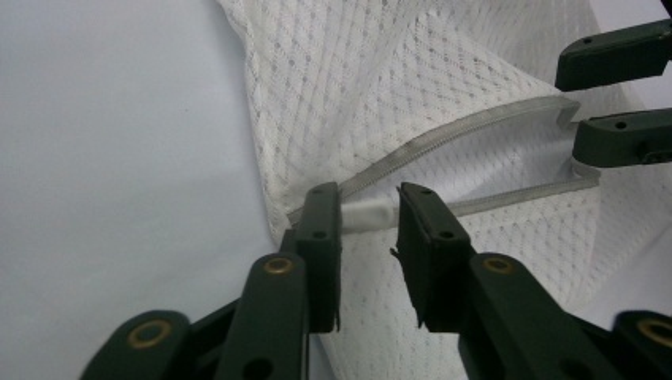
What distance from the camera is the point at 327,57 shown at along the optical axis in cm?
13.4

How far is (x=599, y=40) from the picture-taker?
0.508 feet

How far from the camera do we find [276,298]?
60 millimetres

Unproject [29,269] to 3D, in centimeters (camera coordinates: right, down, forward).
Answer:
(-8.4, 2.2, 9.4)

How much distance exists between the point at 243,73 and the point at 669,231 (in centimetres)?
29.8

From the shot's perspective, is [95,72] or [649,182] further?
[649,182]

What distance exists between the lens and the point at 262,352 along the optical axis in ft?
0.16

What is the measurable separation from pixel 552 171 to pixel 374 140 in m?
0.12

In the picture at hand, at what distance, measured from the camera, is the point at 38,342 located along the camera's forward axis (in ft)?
0.30

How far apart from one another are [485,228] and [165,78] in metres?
0.14

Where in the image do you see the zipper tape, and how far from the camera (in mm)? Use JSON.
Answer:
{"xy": [452, 138], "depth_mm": 141}

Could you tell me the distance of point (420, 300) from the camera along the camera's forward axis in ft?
0.26

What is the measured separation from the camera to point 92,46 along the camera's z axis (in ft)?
0.37

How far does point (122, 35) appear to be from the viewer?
0.390 ft

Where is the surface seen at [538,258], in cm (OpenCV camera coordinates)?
(9.6, 3.3, 16.3)

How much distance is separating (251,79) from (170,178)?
0.05 meters

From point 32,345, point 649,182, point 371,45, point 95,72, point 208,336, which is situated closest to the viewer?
point 208,336

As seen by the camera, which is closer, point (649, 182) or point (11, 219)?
point (11, 219)
